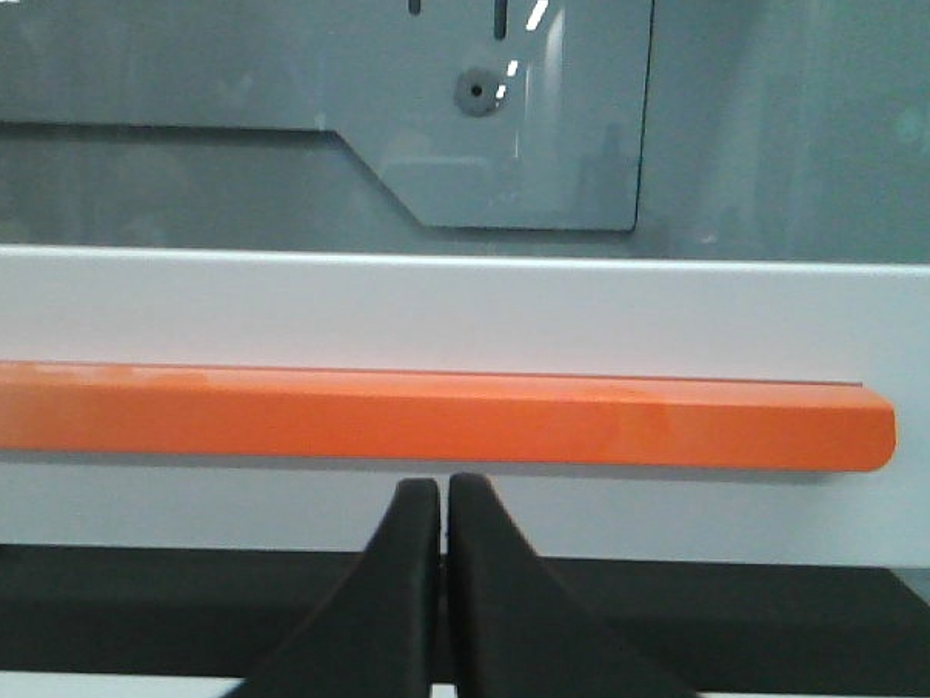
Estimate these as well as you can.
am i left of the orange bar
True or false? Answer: False.
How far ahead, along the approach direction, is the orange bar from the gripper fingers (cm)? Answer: Approximately 11.1 centimeters.
